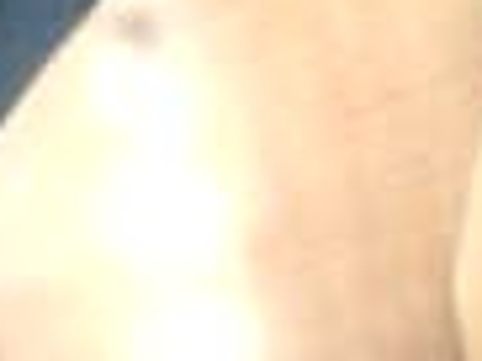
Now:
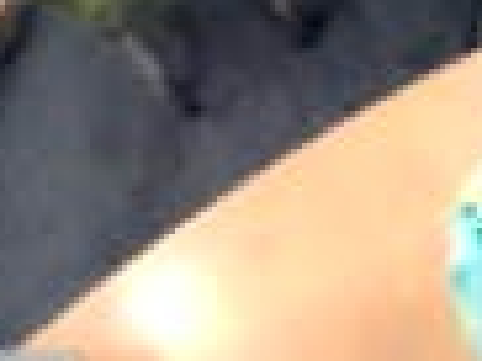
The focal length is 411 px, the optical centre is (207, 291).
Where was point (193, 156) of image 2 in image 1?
hidden
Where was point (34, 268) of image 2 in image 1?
hidden
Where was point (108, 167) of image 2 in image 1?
hidden
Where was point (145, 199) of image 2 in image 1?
hidden
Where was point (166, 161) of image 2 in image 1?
hidden
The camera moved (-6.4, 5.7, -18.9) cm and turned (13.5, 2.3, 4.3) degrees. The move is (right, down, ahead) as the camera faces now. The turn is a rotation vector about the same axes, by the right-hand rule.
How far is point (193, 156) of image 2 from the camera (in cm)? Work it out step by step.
Same point in image 1: hidden, so can't triangulate
Depth by eye ≈ 134.5 cm
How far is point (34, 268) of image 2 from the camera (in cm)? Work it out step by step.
Same point in image 1: hidden, so can't triangulate
Depth by eye ≈ 193.8 cm
